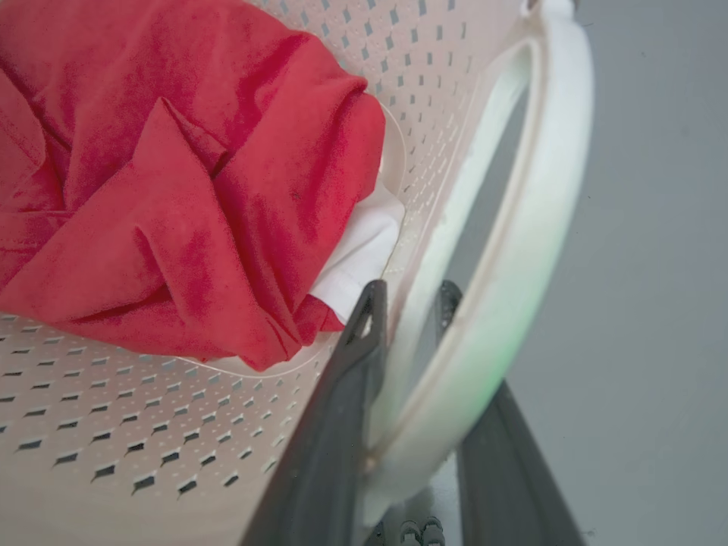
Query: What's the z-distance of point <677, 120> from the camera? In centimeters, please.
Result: I'd say 35.4 cm.
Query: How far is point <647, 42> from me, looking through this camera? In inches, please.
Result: Depth: 14.3 in.
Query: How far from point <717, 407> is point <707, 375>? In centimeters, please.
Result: Approximately 3.4 cm.
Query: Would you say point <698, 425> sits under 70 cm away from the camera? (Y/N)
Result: Y
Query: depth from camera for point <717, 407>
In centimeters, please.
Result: That's 33.1 cm.
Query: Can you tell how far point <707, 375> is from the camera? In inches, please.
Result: 13.2 in from the camera.
